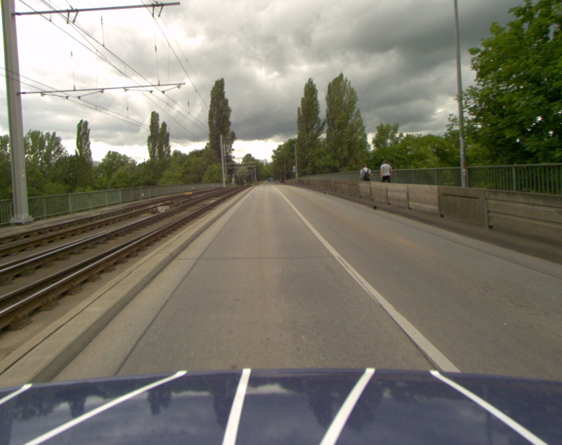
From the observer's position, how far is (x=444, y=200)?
32.0 feet

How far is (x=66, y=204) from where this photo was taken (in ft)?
54.5

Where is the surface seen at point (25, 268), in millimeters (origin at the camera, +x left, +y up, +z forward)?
(4996, -897, 6791)

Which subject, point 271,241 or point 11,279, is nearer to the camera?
point 11,279

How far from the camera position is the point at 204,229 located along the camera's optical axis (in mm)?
10534

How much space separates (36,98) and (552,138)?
17721 millimetres

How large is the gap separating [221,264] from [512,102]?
9.59 m

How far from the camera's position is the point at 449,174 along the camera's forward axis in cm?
1490

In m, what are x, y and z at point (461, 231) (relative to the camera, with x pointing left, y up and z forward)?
(-3.91, -0.15, 8.54)

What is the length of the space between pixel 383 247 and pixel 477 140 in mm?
7423

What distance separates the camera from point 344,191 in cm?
2284

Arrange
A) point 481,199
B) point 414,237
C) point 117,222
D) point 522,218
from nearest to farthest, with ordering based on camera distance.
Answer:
1. point 522,218
2. point 481,199
3. point 414,237
4. point 117,222

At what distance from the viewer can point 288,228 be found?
1062 centimetres

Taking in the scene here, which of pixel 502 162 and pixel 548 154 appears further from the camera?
pixel 502 162

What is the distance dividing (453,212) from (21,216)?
1439 centimetres

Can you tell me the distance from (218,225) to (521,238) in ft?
27.2

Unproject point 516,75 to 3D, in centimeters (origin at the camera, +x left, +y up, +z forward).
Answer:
(-669, 425, 1084)

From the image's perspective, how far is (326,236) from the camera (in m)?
9.26

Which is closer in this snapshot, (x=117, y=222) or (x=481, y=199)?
(x=481, y=199)

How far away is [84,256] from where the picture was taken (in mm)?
8357

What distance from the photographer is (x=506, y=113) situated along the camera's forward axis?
1108 cm

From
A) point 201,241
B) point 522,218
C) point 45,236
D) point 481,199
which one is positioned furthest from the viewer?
point 45,236

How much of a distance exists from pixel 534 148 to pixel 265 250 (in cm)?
779
